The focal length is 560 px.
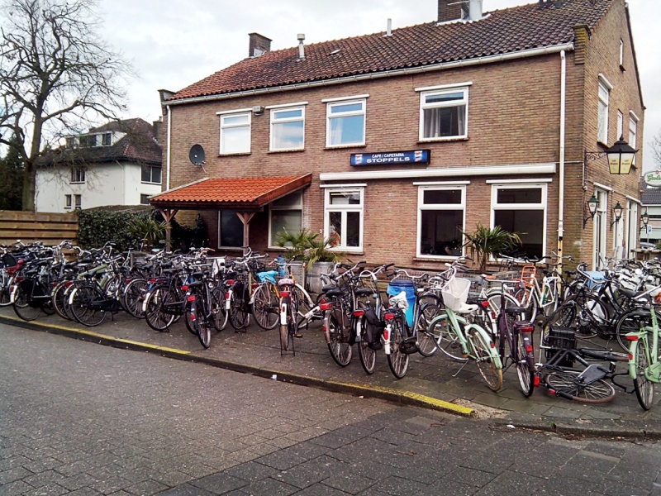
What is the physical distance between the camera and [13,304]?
10.6 meters

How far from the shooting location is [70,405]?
18.9 feet

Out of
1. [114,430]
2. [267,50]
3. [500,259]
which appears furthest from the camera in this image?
[267,50]

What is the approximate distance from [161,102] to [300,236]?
918 cm

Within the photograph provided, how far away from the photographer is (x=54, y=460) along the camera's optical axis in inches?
170

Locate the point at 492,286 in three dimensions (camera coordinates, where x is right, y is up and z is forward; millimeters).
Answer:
(2885, -683, 9984)

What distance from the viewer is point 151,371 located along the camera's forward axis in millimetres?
7398

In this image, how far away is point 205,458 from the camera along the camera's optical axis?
175 inches

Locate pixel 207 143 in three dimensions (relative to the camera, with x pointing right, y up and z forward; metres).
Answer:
(-4.10, 3.50, 18.80)

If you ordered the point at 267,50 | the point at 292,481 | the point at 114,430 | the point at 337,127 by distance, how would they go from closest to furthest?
the point at 292,481 → the point at 114,430 → the point at 337,127 → the point at 267,50

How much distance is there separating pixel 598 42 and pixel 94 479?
14.8 metres

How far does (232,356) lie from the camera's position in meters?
8.06

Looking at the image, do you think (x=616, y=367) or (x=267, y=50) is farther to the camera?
(x=267, y=50)

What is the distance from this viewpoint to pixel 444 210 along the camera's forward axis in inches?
566

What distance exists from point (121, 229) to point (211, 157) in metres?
3.94

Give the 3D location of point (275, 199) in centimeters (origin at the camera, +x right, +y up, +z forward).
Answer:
(-153, 135, 1569)

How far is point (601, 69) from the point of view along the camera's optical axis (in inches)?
566

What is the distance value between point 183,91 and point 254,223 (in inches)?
228

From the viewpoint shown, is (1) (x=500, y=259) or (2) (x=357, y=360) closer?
(2) (x=357, y=360)

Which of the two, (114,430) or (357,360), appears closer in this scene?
(114,430)

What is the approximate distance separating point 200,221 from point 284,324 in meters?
11.5

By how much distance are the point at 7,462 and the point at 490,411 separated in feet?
14.6

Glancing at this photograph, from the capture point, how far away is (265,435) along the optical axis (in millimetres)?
5035
